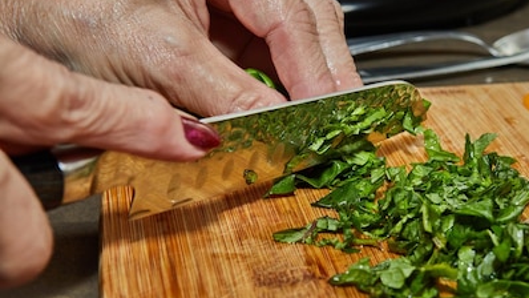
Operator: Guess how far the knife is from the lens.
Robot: 60.3 cm
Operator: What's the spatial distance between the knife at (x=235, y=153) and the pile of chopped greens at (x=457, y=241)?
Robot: 11.2 cm
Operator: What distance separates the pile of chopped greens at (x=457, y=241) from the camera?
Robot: 59.0 cm
